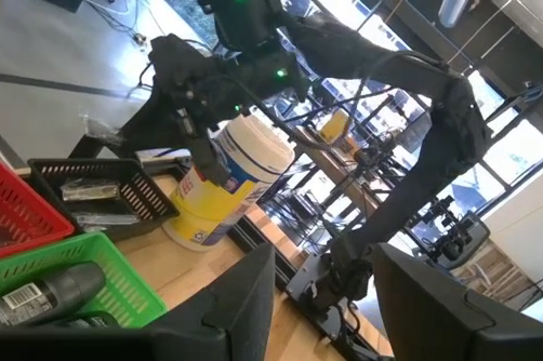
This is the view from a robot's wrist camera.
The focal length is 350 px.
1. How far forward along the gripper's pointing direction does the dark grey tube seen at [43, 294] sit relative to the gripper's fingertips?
approx. 153 mm
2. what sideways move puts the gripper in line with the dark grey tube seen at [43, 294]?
left by 229 mm
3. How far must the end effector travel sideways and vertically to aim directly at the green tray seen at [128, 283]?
left by 186 mm / down by 150 mm
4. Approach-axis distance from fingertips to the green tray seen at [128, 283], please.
approx. 210 mm
